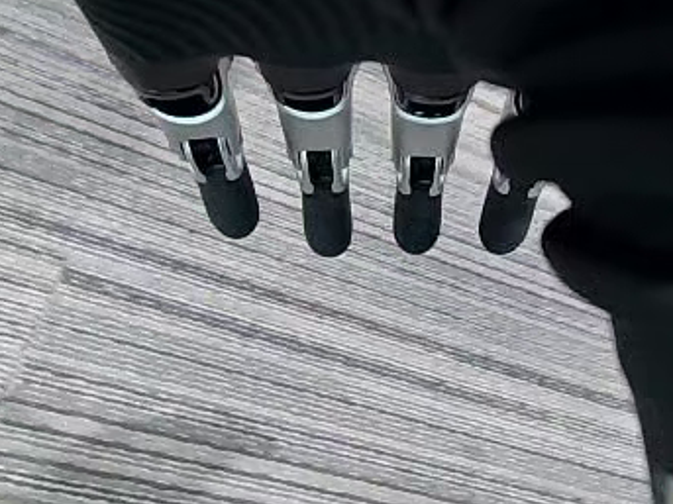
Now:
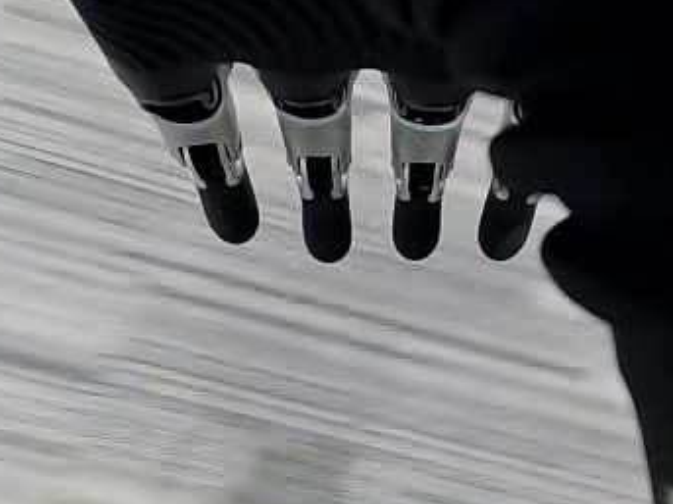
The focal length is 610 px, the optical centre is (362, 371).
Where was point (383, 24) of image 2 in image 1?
on the gripper
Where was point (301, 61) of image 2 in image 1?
on the gripper
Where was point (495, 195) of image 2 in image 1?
on the gripper
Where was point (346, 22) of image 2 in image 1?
on the gripper
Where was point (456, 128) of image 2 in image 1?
on the gripper
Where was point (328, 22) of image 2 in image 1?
on the gripper
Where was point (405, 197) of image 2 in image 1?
on the gripper
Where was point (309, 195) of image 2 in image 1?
on the gripper
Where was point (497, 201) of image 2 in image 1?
on the gripper
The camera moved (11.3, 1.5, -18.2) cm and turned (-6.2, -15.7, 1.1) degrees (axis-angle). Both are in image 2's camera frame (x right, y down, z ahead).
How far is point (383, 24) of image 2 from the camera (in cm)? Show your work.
Same point in image 1: it moves with the camera, so can't triangulate
Estimated depth ≈ 5.8 cm
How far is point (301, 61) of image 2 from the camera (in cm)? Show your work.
Same point in image 1: it moves with the camera, so can't triangulate
Estimated depth ≈ 6.8 cm
